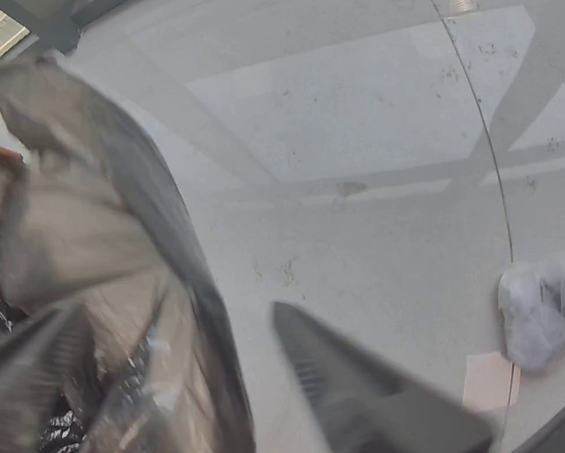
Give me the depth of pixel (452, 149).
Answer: about 320 millimetres
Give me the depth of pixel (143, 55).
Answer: about 479 millimetres
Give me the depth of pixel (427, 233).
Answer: about 318 millimetres
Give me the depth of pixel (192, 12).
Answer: about 460 millimetres
